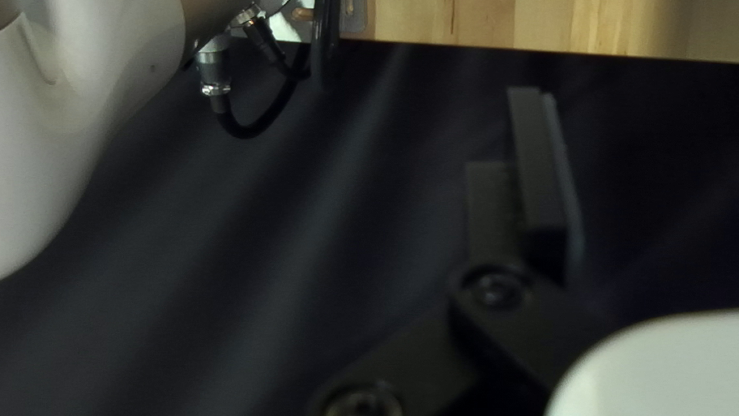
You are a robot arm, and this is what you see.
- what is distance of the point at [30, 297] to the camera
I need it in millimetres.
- It's 676 millimetres away.
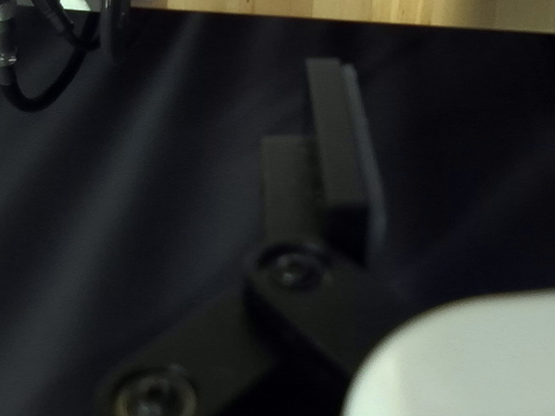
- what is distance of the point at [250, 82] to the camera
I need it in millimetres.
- It's 931 millimetres away.
